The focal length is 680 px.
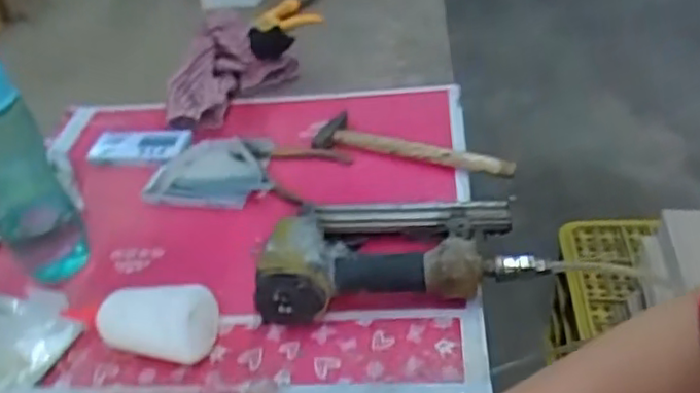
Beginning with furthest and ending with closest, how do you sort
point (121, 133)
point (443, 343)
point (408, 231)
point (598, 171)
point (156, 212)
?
point (598, 171) → point (121, 133) → point (156, 212) → point (408, 231) → point (443, 343)

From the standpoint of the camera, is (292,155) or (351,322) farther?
(292,155)

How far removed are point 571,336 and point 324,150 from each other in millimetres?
648

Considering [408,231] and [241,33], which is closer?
[408,231]

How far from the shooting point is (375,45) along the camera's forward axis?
3.544 feet

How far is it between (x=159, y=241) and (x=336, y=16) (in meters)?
0.494

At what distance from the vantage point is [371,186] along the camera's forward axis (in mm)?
818

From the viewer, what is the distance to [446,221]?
668 millimetres

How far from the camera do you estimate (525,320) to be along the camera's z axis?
1.562 m

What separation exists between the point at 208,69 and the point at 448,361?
63.2 centimetres

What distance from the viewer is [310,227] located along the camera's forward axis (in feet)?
2.067

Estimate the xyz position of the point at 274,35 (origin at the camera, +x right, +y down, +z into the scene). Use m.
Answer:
(-0.107, -0.228, 0.959)

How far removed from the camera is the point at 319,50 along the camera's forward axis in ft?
3.370

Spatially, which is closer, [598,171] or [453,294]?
[453,294]

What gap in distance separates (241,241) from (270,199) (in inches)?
2.82

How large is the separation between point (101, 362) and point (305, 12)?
75.6cm

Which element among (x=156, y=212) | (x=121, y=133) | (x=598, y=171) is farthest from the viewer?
(x=598, y=171)

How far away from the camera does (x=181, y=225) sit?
0.750 m

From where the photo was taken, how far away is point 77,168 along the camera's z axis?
0.836 m

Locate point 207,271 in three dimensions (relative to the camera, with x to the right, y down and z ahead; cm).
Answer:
(-14.4, 7.5, 68.3)

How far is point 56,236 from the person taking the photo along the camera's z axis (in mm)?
696

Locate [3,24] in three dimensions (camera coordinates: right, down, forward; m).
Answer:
(-0.641, -0.319, 1.254)

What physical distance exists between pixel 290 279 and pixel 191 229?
0.697ft
